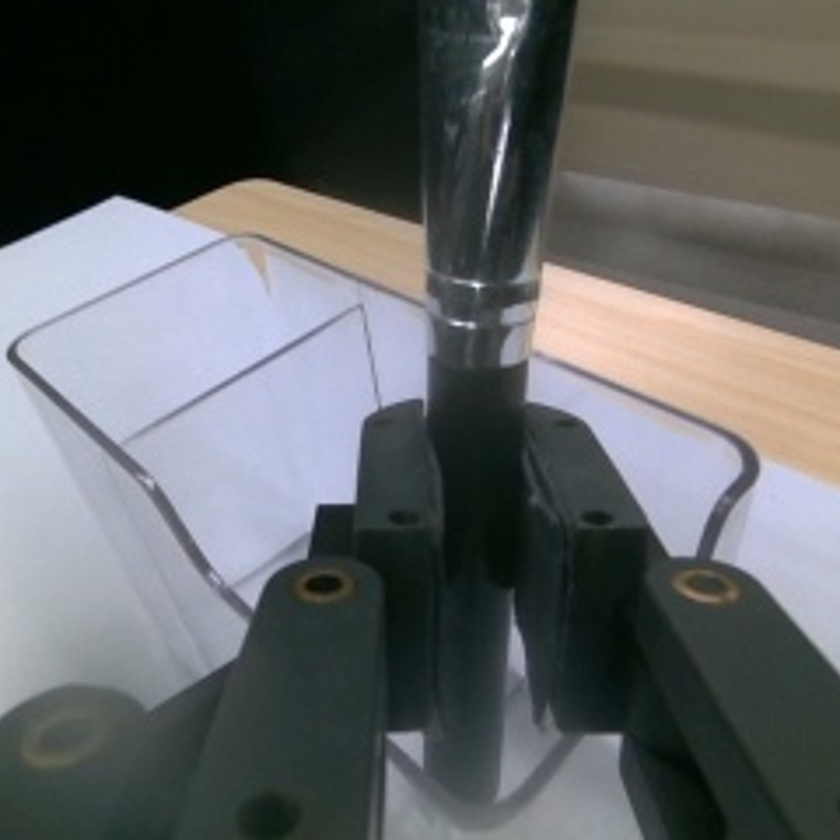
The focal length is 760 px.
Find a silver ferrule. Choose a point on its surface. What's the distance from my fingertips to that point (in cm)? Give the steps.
Where the fingertips would meet: at (461, 462), depth ≈ 11.2 cm
Silver ferrule: at (512, 134), depth ≈ 6.6 cm
Forward = object depth - fingertip depth = 6.6 - 11.2 = -4.6 cm
Right of the fingertips ≈ 0.1 cm
Down from the fingertips ≈ -3.1 cm
Total distance = sqrt(forward^2 + right^2 + down^2) = sqrt((-4.6)^2 + 0.1^2 + (-3.1)^2) = 5.5 cm
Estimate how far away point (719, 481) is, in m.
0.104
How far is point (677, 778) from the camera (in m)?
0.063
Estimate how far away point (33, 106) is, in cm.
72.4
